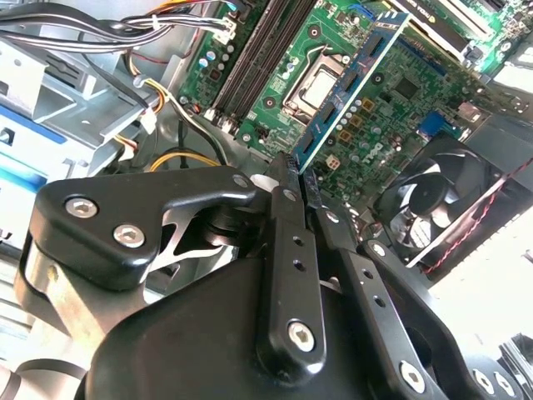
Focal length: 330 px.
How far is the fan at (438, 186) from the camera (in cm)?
25.5
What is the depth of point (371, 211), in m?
0.348
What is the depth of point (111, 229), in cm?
7.3
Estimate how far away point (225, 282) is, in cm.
8.0
